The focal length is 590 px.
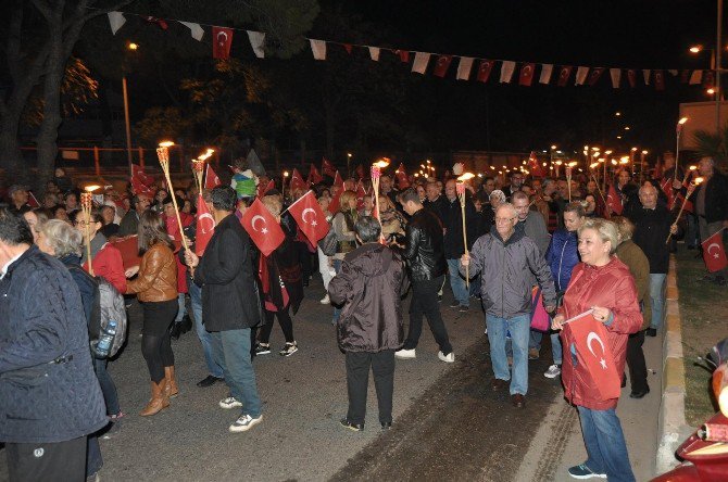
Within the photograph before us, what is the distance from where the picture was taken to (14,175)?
16938 mm

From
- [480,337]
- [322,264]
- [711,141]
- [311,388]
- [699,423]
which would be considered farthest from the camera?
[711,141]

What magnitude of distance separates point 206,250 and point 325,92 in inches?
1472

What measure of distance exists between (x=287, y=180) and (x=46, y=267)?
23450mm

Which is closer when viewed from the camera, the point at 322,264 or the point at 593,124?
the point at 322,264

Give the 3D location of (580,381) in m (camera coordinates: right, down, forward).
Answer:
(1.47, 0.96, 4.02)

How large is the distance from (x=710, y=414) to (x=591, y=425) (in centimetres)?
166

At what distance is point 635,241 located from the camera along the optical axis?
7695 mm

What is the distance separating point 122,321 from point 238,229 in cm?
125

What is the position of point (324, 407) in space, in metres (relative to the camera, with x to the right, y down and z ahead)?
(-0.39, 1.66, 5.87)

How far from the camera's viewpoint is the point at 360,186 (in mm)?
13789

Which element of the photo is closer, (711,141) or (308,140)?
(711,141)

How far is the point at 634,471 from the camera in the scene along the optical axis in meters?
4.63

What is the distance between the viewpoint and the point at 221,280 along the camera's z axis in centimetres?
509

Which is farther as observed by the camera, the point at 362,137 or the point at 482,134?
the point at 482,134

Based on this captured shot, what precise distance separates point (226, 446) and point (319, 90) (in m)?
38.1

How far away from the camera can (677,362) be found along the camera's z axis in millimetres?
6312

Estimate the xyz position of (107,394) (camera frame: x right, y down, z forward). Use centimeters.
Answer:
(-231, 138, 532)

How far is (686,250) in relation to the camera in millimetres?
14195

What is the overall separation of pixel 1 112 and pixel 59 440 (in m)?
16.9

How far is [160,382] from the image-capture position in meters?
5.78

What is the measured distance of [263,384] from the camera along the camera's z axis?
648 cm

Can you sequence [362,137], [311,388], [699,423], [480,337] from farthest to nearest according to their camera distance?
[362,137], [480,337], [311,388], [699,423]
